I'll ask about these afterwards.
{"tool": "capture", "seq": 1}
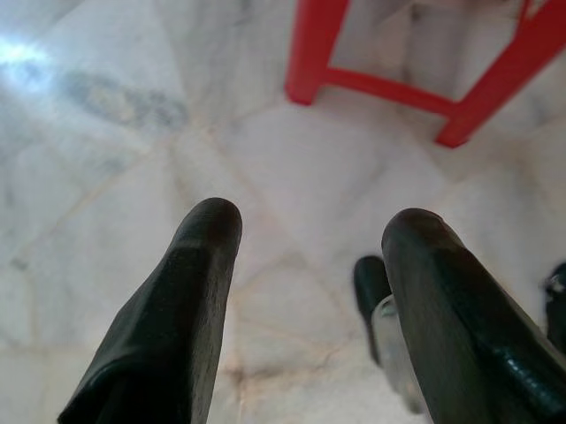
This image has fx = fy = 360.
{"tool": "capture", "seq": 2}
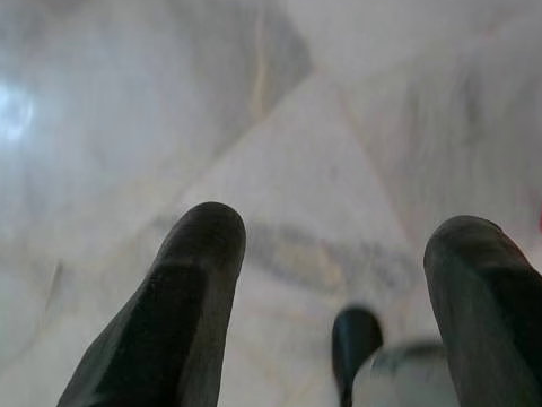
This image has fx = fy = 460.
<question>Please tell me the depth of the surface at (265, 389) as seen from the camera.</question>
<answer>62.5 cm.</answer>
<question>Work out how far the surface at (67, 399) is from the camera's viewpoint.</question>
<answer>6.0 cm.</answer>
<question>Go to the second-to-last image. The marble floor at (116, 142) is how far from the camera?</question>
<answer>67.5 cm.</answer>
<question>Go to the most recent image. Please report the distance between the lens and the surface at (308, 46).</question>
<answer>68.3 cm.</answer>
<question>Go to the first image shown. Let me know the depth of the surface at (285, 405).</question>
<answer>62.5 cm.</answer>
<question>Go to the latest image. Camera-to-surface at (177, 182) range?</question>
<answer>67.8 cm.</answer>
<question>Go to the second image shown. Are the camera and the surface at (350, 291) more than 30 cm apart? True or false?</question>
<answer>True.</answer>
